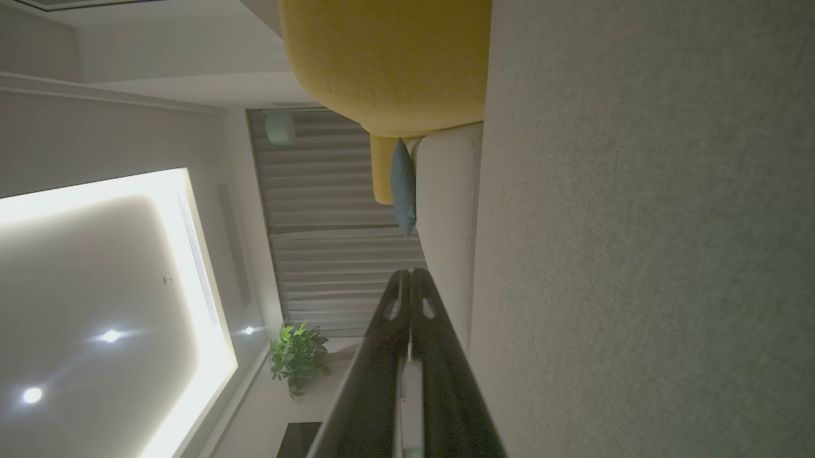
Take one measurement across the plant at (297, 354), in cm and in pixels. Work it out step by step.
Real span ≈ 70.4 cm
Edge pixels: (273, 375), (320, 336)
Span in pixels = √((320 - 273)² + (375 - 336)²) = 61 px
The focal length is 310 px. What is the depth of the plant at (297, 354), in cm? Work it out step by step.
Distance from the camera = focal length · real span / span in pixels = 310 · 70.4 / 61 = 357.8 cm
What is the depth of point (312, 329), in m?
3.621
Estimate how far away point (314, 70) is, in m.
0.501
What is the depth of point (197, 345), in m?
3.134
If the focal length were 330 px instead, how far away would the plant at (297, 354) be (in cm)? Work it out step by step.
Distance from the camera = focal length · real span / span in pixels = 330 · 70.4 / 61 = 380.9 cm
